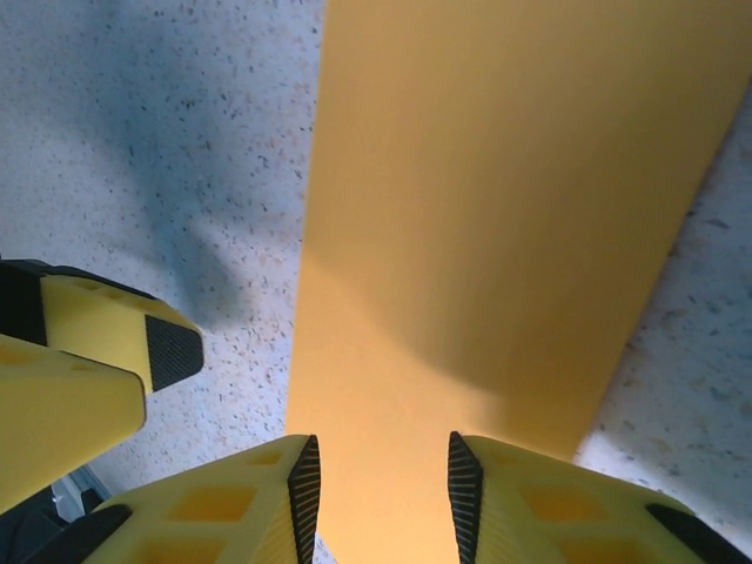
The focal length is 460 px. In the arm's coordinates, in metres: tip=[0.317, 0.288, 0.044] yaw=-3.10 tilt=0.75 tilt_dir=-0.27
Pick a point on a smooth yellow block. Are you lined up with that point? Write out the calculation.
Smooth yellow block: pixel (512, 152)
Where the gripper would land if lowered vertically: (470, 398)
Gap right in the picture ≈ 0.008 m
Gap up in the picture ≈ 0.060 m
Picture right, in the arm's axes = (cos(yaw), sin(yaw)) = (cos(-3.10), sin(-3.10)) = (-0.999, -0.042)
Picture up, in the arm's axes = (-sin(yaw), cos(yaw)) = (0.042, -0.999)
Move = gap right * picture right + gap up * picture up = 0.008 * (-0.999, -0.042) + 0.060 * (0.042, -0.999) = (-0.005, -0.060) m
Target = tip + move = (0.317, 0.288) + (-0.005, -0.060) = (0.312, 0.228) m
Distance to move = sqrt((-0.005)^2 + (-0.060)^2) = 0.060 m
Lined up (within 0.02 m)? 0.060 >= 0.02, so no
